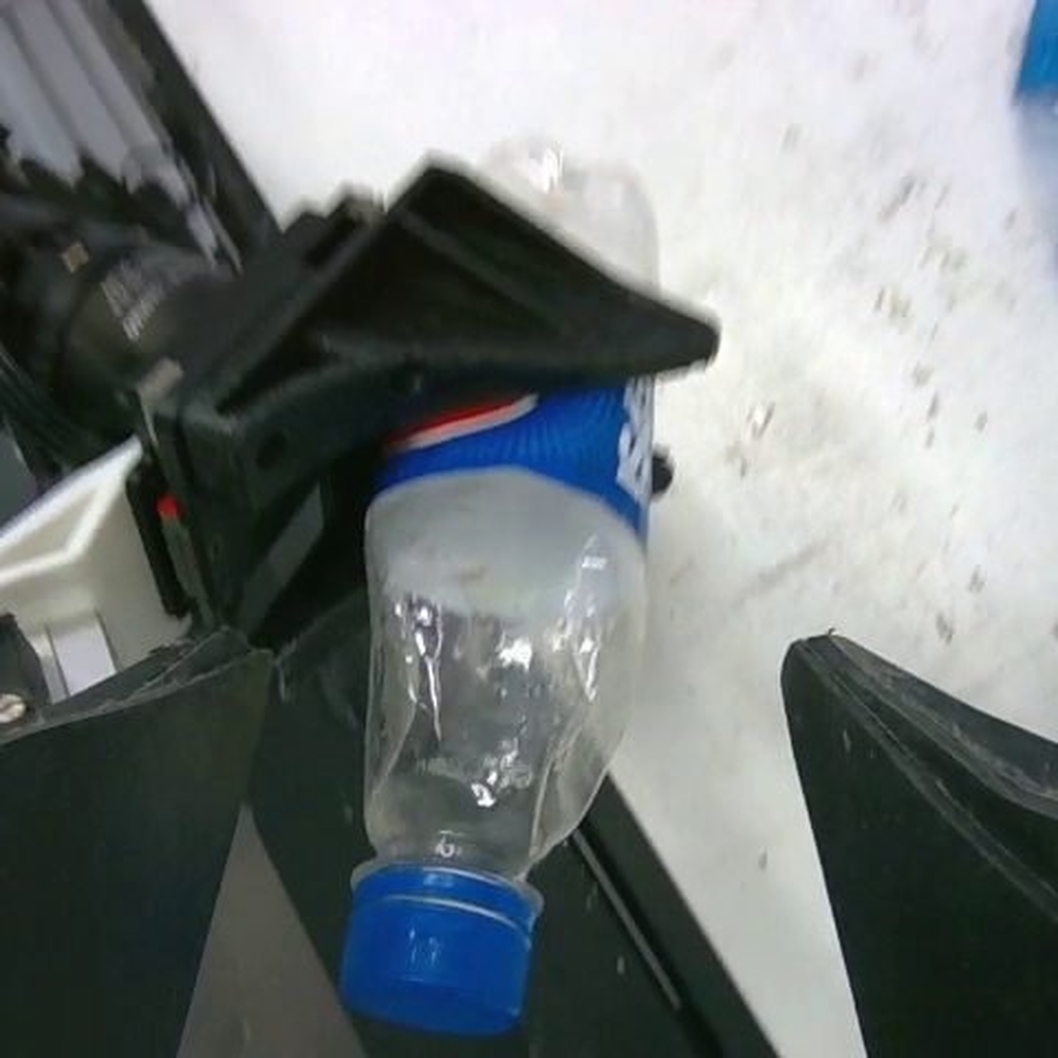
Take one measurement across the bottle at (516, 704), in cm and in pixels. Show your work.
Real span ≈ 4.9 cm
Edges: (372, 697), (627, 711)
Span in pixels = √((627 − 372)² + (711 − 697)²) = 255 px
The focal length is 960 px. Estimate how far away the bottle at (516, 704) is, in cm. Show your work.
Distance = focal length × real span / span in pixels = 960 × 4.9 / 255 = 18.4 cm
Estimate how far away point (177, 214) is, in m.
0.552
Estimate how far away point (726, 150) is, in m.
0.472
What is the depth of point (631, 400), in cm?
22.2
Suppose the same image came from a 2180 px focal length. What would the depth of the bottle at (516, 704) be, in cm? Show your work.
Distance = focal length × real span / span in pixels = 2180 × 4.9 / 255 = 41.9 cm
